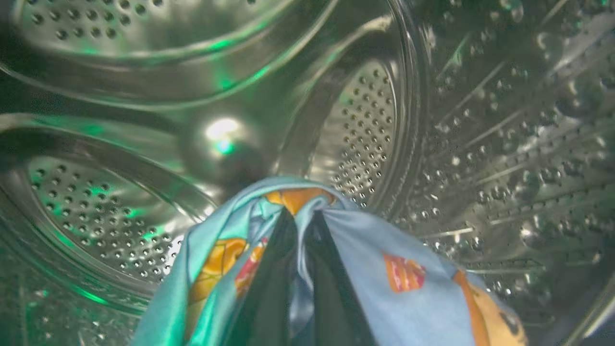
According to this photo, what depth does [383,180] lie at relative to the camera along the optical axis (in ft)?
1.00

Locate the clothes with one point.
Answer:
(384, 269)
